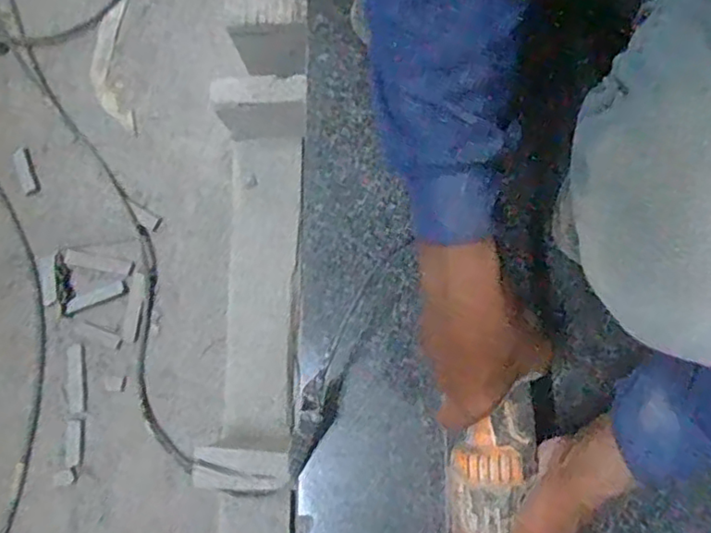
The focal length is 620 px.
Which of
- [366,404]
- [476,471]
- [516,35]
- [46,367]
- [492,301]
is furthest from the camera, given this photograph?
[46,367]

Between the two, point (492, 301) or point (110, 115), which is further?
point (110, 115)

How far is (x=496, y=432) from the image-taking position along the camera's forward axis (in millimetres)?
437

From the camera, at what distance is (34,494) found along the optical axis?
2.397 feet

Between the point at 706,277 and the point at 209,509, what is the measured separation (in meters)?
0.65

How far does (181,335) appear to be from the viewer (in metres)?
0.77

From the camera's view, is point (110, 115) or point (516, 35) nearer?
point (516, 35)

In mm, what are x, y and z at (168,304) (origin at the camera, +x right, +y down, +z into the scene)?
(-232, 48, 778)

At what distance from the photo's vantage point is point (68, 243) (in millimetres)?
804

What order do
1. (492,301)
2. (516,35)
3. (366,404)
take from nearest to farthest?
1. (516,35)
2. (492,301)
3. (366,404)

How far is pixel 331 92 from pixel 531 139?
0.36 m

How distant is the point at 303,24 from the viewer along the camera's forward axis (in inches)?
26.72

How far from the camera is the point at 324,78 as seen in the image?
2.153ft

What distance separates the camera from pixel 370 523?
568 millimetres

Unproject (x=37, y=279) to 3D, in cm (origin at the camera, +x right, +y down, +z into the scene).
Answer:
(-39.9, 1.7, 79.1)

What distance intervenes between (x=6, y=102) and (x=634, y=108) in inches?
33.28

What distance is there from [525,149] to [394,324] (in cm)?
29.2

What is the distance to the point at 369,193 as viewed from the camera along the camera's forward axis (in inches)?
24.56

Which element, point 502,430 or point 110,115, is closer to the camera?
point 502,430

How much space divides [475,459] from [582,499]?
75 millimetres

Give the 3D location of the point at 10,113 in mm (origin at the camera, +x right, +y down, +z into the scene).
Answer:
(-455, -202, 837)

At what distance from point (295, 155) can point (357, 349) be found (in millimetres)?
289

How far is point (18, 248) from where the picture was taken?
0.80 meters
